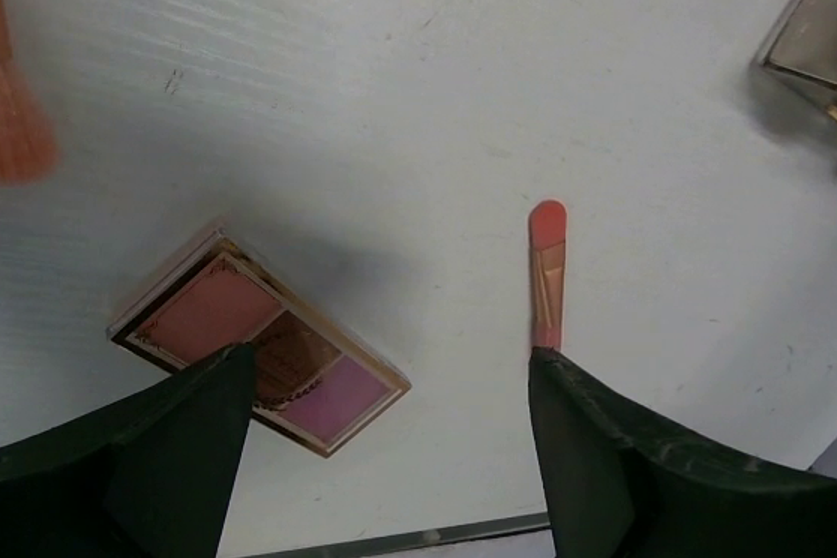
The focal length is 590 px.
(1) If a spotlight crossed the photo starting at the left edge, would it light the pink-brown palette after or before lighting the centre?
Solution: before
(2) If you pull the pink-brown palette toward the centre of the photo, on which side of it are you, right or left?
Solution: right
